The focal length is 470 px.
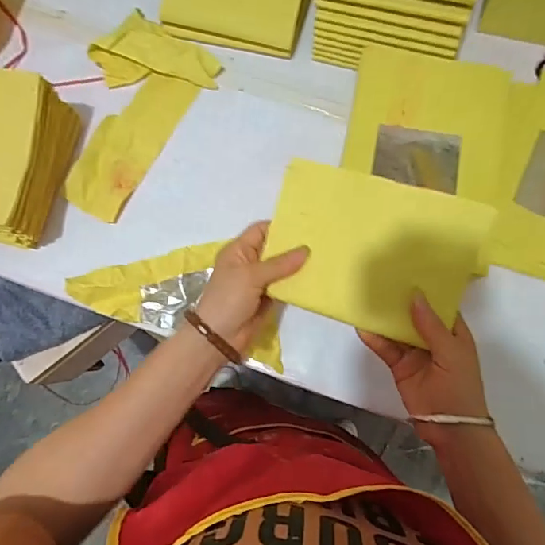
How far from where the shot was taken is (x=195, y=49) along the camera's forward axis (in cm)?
55.4

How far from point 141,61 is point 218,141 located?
0.443 feet

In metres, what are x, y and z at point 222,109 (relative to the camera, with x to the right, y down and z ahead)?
(-0.061, -0.196, 0.560)

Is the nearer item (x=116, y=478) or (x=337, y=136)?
(x=116, y=478)

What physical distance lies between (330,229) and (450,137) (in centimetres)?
21.6

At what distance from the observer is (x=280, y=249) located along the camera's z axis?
0.385 metres

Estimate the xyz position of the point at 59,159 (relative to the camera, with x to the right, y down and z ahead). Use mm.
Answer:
(-238, -126, 519)

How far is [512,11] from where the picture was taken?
54.8 cm

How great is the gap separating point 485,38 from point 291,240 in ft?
1.340

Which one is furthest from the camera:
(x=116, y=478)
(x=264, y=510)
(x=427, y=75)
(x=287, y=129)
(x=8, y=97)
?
(x=287, y=129)

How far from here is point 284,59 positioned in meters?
0.581

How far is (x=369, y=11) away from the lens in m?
0.506

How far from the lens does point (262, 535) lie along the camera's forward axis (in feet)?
0.686

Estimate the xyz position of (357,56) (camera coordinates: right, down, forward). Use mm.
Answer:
(97, -248, 537)

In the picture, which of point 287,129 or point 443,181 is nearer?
point 443,181

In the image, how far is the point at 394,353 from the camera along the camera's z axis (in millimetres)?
376

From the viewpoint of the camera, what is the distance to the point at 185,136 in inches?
21.90

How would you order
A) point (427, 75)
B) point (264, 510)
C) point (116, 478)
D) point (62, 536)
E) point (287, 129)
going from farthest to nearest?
point (287, 129), point (427, 75), point (116, 478), point (62, 536), point (264, 510)

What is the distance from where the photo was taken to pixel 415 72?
493 mm

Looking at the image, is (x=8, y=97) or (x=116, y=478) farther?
(x=8, y=97)

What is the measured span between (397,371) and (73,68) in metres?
0.518

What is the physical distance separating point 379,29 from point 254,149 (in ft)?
0.617

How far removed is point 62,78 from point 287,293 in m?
0.420
